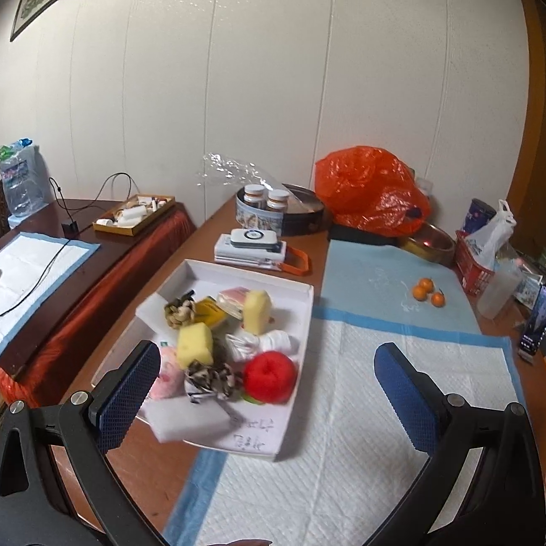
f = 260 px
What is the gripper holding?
Nothing, it's empty

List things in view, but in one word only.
Sponges

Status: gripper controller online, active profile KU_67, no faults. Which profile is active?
The active profile is KU_67.

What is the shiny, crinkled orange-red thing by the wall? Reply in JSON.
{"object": "plastic bag"}

How far is the yellow sponge block near column 195, row 345 from where the picture was taken?
About 11.9 inches

Would you mind estimating how wide the round red plush ball near column 270, row 376 is?
About 2.6 inches

